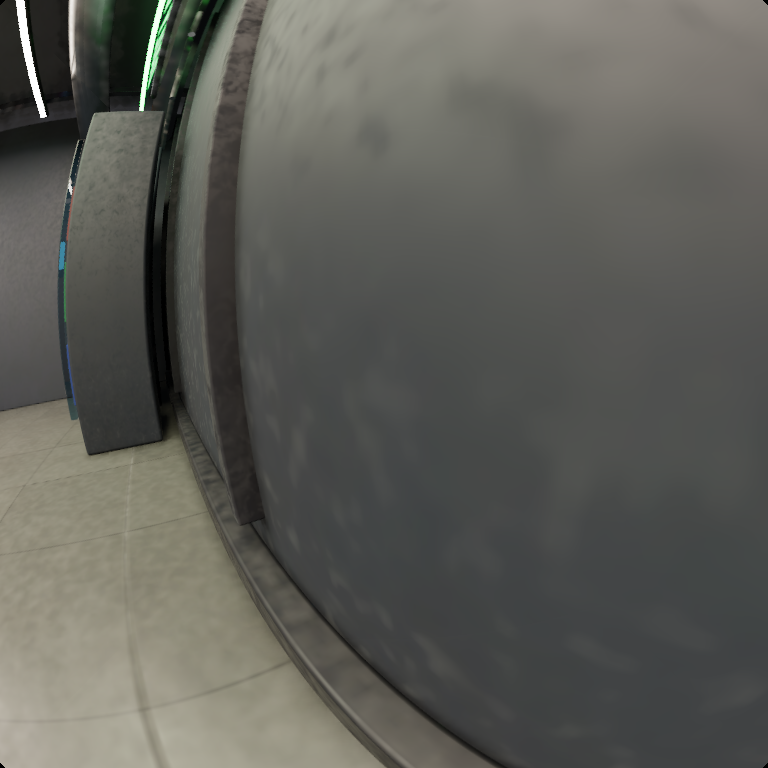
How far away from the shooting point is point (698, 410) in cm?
7.1

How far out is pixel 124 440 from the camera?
1.279 m

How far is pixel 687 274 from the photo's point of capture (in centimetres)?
6.8

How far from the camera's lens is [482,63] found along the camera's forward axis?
99 mm

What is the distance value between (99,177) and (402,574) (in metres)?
2.045

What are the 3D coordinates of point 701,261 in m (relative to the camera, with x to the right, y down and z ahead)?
(0.101, -0.039, 0.063)

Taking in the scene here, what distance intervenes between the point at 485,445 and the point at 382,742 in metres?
0.346

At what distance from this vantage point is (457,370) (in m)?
0.152

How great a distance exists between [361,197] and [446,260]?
0.086 metres

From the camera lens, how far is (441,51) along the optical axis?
112 millimetres

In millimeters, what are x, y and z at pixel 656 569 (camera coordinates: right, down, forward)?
(108, 74, 82)

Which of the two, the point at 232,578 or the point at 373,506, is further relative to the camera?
the point at 232,578

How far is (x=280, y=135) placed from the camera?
27.2 cm

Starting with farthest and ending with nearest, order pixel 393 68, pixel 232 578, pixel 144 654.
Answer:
pixel 232 578 → pixel 144 654 → pixel 393 68

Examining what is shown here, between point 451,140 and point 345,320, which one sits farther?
point 345,320

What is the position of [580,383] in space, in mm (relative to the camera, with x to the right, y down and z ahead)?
(74, 0, 107)

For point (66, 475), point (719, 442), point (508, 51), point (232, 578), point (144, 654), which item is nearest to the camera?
point (719, 442)

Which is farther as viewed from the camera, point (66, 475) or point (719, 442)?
point (66, 475)

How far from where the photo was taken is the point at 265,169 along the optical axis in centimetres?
30.9

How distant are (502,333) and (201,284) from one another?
1.467 ft

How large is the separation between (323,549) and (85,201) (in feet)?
6.280

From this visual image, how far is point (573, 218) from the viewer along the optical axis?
0.314ft

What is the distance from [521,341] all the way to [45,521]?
53.88 inches
